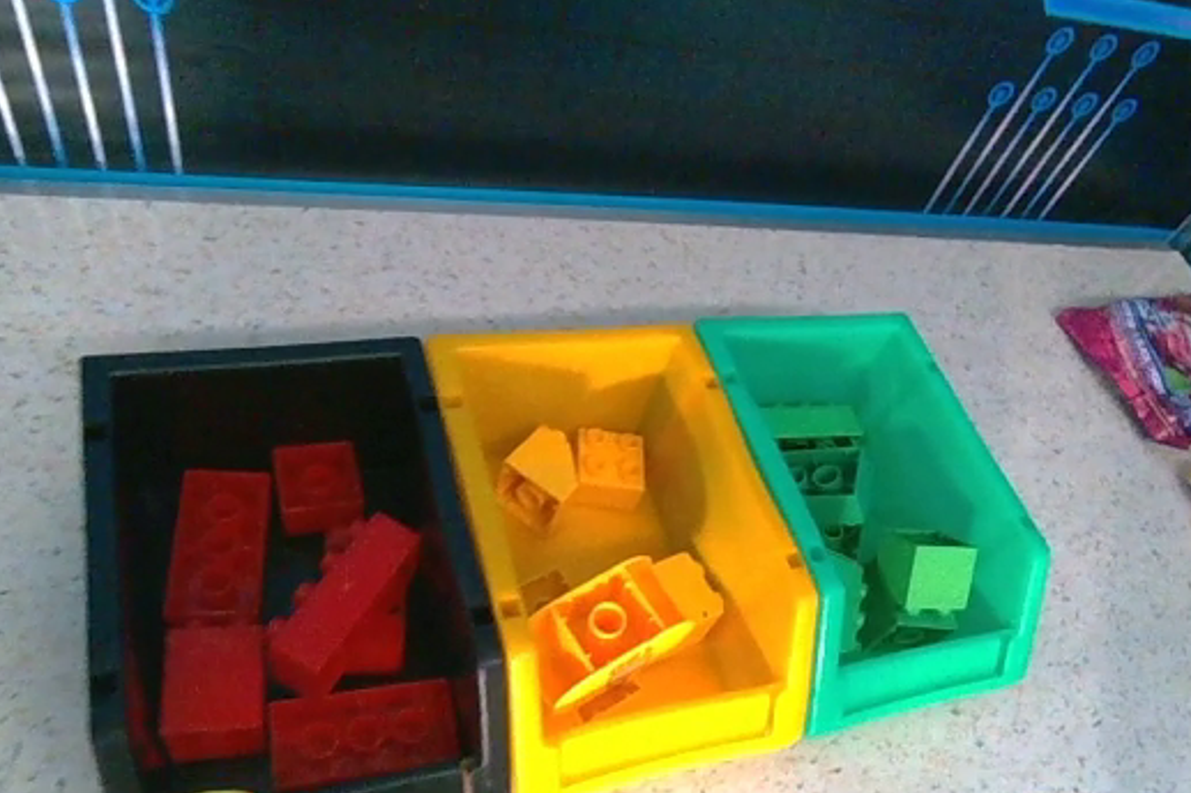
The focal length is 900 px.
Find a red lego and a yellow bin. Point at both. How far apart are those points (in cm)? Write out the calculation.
Red lego: pixel (215, 582), depth ≈ 33.8 cm
Yellow bin: pixel (726, 697), depth ≈ 34.4 cm
Offset in the image plane ≈ 19.9 cm
Depth offset = 34.4 - 33.8 = 0.6 cm
Distance = sqrt(offset in the image plane^2 + depth offset^2) = sqrt(19.9^2 + 0.6^2) = 19.9 cm
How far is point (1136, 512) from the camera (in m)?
0.534
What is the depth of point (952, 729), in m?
0.419
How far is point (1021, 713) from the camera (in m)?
0.434
